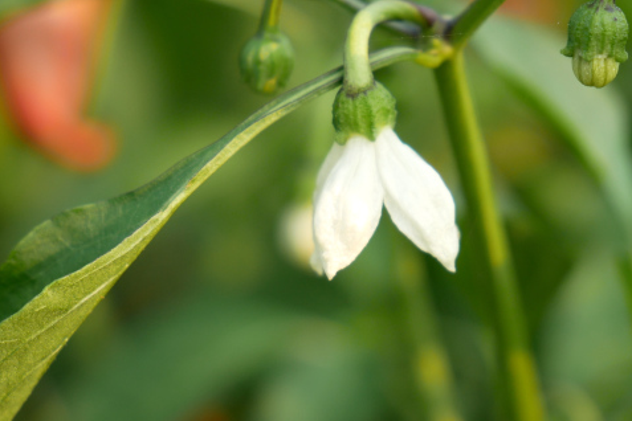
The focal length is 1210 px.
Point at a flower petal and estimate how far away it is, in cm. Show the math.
Position in the image: (418, 199)
Edges: (382, 131), (453, 272)
Span in pixels = √((453 - 382)² + (272 - 131)²) = 158 px
Real span ≈ 1.5 cm
Distance from the camera = focal length × real span / span in pixels = 1210 × 1.5 / 158 = 11.5 cm
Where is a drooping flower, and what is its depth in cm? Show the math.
Position in the image: (375, 187)
Edges: (343, 89), (448, 269)
Span in pixels = √((448 - 343)² + (269 - 89)²) = 208 px
Real span ≈ 2.0 cm
Distance from the camera = focal length × real span / span in pixels = 1210 × 2.0 / 208 = 11.6 cm
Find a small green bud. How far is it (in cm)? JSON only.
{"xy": [596, 43], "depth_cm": 11.5}
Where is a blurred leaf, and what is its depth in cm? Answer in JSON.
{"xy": [570, 109], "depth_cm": 17.6}
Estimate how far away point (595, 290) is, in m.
0.236
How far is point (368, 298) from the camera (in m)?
0.246
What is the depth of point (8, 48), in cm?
26.5
